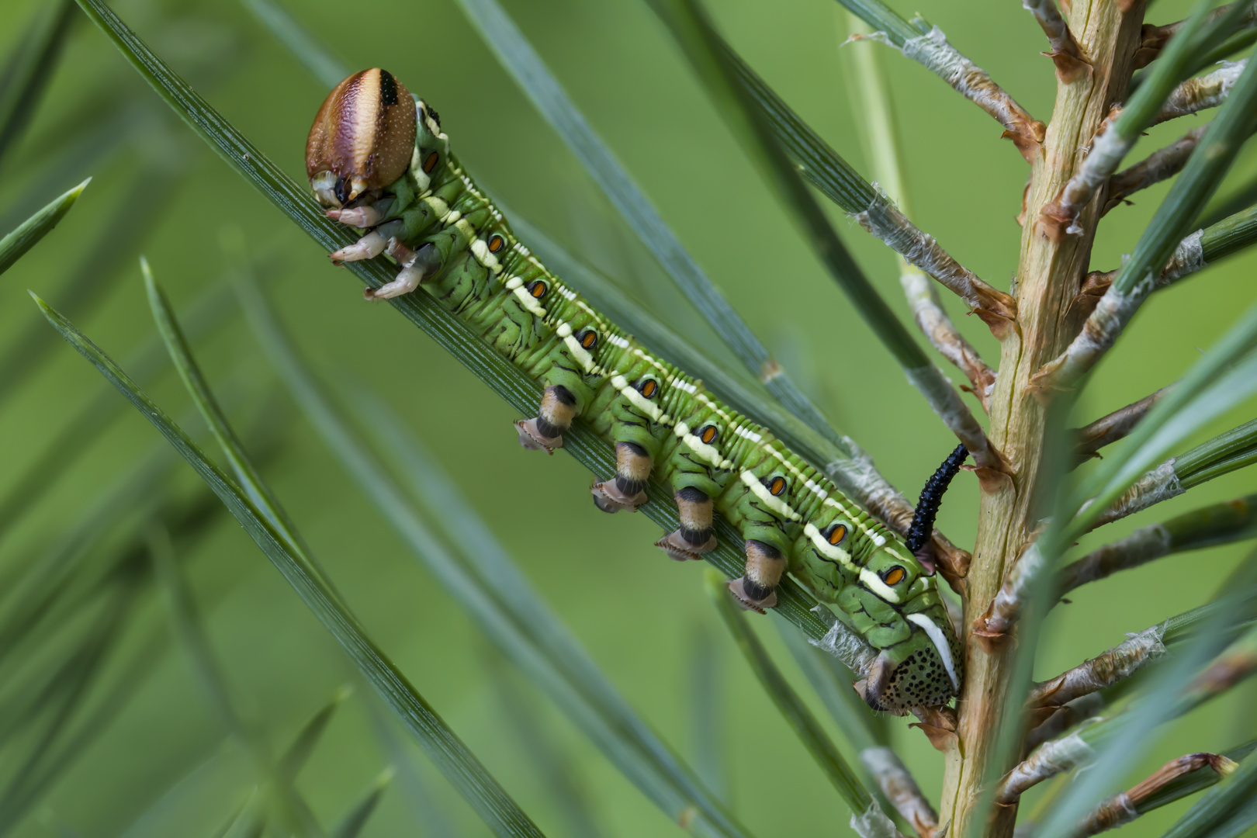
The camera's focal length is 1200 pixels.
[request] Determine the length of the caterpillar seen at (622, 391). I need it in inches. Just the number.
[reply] 2.4
